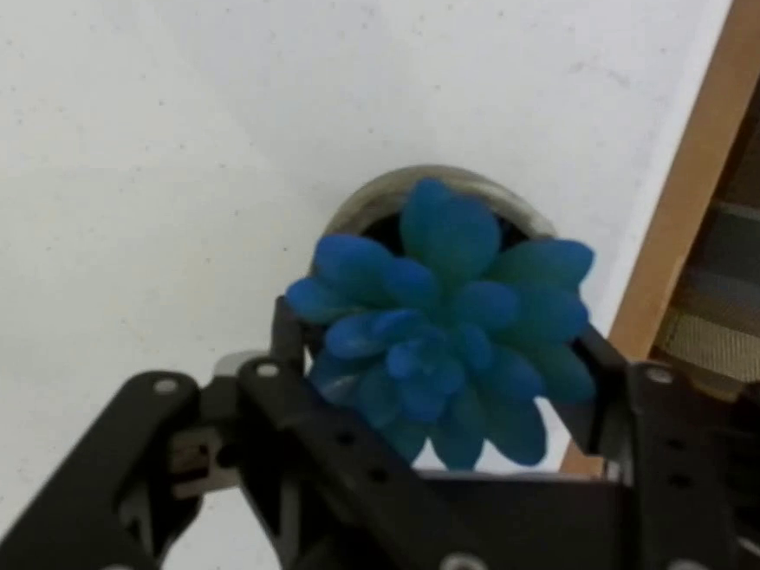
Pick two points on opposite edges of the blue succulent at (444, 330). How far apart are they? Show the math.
Physical size ≈ 6.4 cm
Edge pixels: (313, 272), (591, 395)
Size in pixels = √((591 − 313)² + (395 − 272)²) = 304 px
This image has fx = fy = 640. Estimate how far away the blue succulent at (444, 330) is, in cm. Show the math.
Depth = focal length × physical size ÷ size in pixels = 640 × 6.4 ÷ 304 = 13.5 cm
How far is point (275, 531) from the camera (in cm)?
11.2
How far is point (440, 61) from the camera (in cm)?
18.7
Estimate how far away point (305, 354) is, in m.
0.133
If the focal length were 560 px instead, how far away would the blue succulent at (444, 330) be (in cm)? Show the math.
Depth = focal length × physical size ÷ size in pixels = 560 × 6.4 ÷ 304 = 11.8 cm
